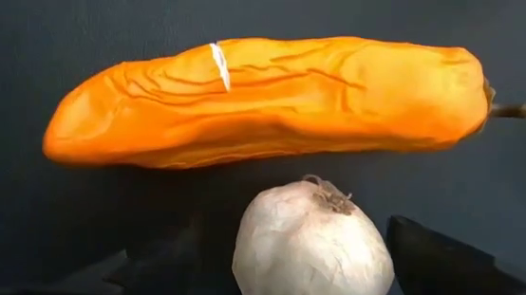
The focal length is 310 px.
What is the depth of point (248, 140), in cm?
9.1
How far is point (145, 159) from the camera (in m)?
0.085
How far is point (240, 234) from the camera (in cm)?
9.9
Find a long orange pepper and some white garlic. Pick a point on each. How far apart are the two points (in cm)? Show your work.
Long orange pepper: at (270, 99), depth ≈ 8.5 cm
White garlic: at (312, 256), depth ≈ 8.7 cm
Gap in the image plane ≈ 4.6 cm
Depth gap = 8.7 - 8.5 = 0.2 cm
Total distance = √(gap in the image plane² + depth gap²) = √(4.6² + 0.2²) = 4.6 cm
